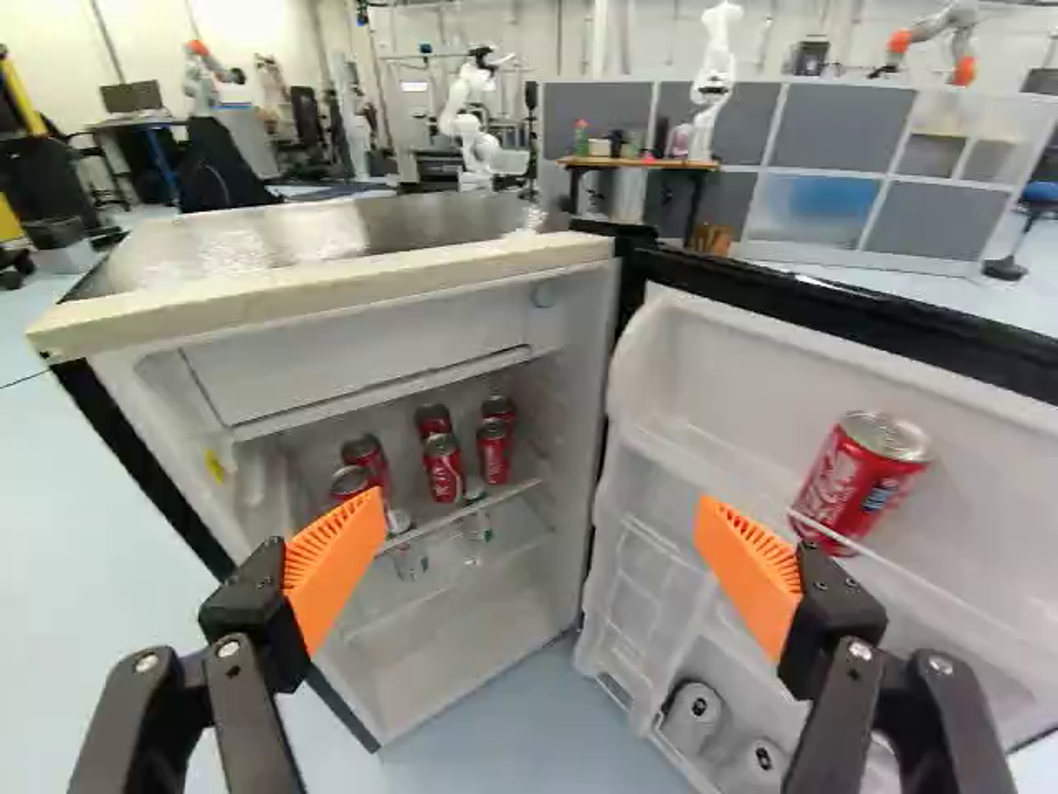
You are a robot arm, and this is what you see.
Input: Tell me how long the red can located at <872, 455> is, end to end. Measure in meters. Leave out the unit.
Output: 0.091
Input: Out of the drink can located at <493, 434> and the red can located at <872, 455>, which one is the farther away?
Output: drink can
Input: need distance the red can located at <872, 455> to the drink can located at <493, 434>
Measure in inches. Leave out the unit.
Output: 18.2
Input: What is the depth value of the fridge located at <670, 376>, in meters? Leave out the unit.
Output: 0.410
